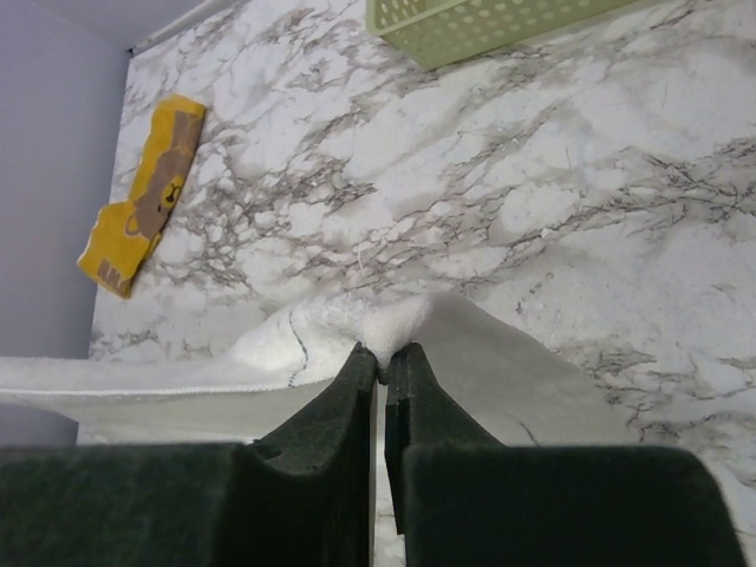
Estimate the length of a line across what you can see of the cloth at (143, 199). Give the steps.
Real size ~ 30.8 cm
Edges: (98, 283), (196, 103)
Size in the image = sqrt((196 - 98)**2 + (283 - 103)**2) = 205 px
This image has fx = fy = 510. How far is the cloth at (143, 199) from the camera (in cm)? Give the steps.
Depth = focal length * real size / size in the image = 510 * 30.8 / 205 = 76.6 cm
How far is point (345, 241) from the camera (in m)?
0.542
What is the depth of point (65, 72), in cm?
82.6
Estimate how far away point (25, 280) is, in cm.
76.2
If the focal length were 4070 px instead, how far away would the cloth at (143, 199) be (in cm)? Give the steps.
Depth = focal length * real size / size in the image = 4070 * 30.8 / 205 = 611.5 cm
